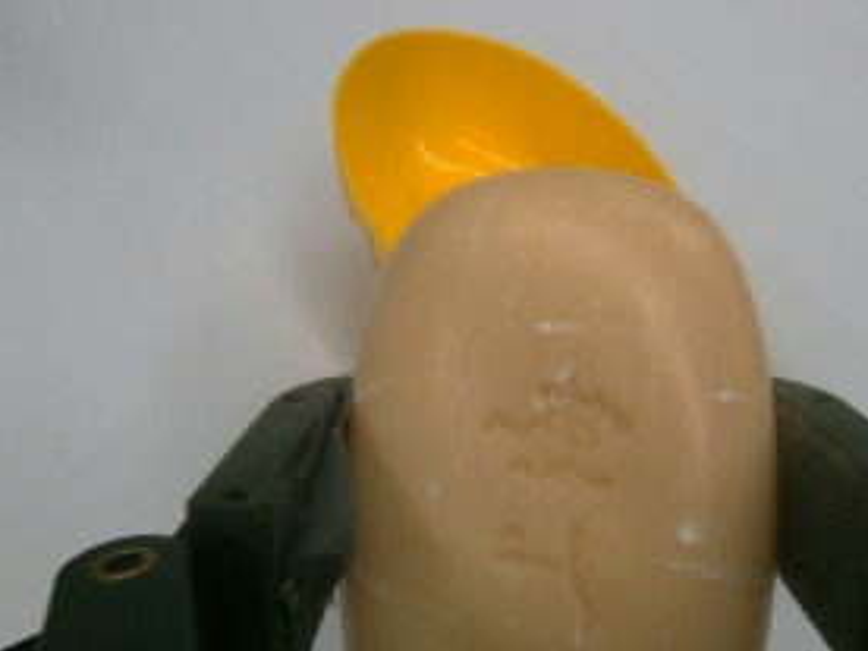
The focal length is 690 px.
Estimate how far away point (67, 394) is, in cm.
20.3
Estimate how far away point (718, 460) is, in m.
0.08
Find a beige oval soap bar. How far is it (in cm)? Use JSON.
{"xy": [570, 473], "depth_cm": 7.9}
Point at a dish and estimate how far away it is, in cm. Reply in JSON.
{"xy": [482, 133], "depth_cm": 21.9}
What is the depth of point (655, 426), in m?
0.08
